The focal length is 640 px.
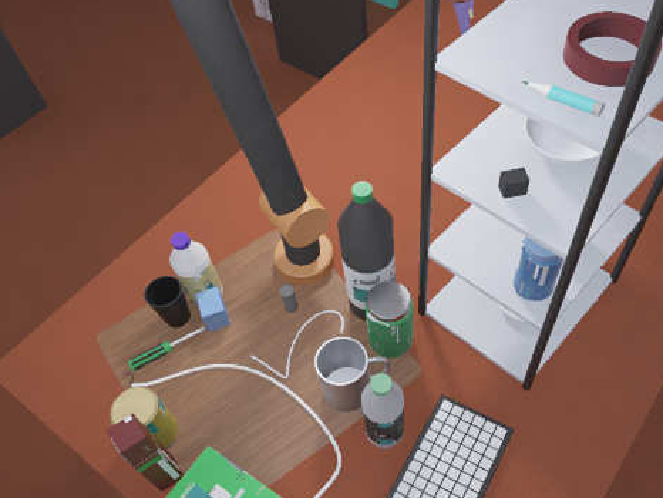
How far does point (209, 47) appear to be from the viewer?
0.794m

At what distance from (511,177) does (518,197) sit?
0.104 ft

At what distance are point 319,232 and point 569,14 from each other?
549mm

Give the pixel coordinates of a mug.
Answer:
[345, 367]

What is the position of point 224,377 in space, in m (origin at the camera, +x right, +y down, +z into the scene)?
(-0.188, 0.227, 1.122)

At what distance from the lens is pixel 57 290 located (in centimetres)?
226.2

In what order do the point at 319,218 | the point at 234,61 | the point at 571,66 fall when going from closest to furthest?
the point at 571,66 → the point at 234,61 → the point at 319,218

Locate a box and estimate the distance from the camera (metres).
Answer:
[144,453], 0.904 metres

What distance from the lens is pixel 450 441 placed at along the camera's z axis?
3.257 ft

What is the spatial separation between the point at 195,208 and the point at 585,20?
0.892 meters

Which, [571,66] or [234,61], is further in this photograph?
[234,61]

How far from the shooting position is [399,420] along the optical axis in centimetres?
94.7

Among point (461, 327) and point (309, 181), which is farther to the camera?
point (309, 181)

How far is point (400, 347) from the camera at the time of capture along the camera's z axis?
3.546 ft

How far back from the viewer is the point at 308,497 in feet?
3.223

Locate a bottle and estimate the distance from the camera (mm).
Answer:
(383, 411), 910 mm

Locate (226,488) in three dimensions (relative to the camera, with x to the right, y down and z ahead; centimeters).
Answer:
(-16.4, 37.6, 99.4)

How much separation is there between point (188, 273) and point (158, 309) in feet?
0.264

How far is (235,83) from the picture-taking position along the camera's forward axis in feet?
2.765

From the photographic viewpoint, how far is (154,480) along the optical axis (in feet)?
3.188

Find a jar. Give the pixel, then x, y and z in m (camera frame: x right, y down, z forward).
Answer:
(535, 271), at (0.284, 0.031, 0.869)
